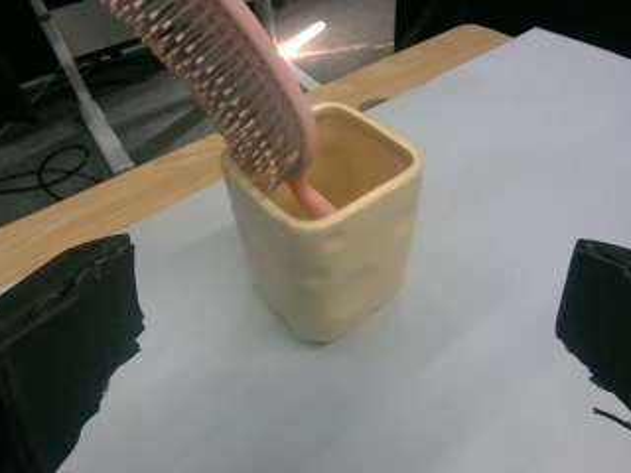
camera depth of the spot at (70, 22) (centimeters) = 132
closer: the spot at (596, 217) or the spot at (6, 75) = spot at (596, 217)
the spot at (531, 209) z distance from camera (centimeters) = 33
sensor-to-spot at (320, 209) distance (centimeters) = 23
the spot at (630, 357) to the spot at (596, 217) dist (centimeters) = 30
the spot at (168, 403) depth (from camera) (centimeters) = 25
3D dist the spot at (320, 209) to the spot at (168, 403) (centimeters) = 14
